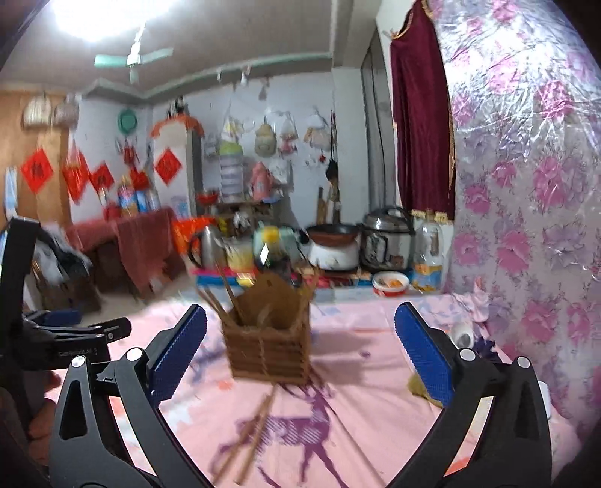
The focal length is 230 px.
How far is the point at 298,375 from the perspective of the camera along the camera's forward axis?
34.1 centimetres

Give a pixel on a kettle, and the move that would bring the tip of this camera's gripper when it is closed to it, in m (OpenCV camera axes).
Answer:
(207, 243), offset (-0.467, -0.020, 0.970)

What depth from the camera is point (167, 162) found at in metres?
2.190

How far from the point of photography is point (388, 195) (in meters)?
2.217

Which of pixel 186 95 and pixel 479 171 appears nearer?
pixel 479 171

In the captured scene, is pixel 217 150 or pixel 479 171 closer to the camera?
pixel 479 171

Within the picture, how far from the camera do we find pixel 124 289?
182.2 centimetres

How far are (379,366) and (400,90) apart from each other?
3.926 feet

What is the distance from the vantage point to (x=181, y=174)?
2.216 m

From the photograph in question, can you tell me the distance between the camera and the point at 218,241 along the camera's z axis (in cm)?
108.8

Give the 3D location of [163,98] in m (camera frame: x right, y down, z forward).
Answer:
(-1.760, -1.828, 2.164)

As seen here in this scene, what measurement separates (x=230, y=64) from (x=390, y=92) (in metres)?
1.704

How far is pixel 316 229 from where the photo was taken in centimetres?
106.9

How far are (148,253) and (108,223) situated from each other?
0.479m

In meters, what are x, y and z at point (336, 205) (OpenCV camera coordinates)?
(0.366, -0.356, 2.346)

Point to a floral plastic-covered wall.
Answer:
[526, 187]

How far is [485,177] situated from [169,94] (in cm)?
316.5

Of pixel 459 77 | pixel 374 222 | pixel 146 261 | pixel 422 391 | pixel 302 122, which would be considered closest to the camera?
pixel 422 391

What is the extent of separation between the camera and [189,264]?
200.5cm
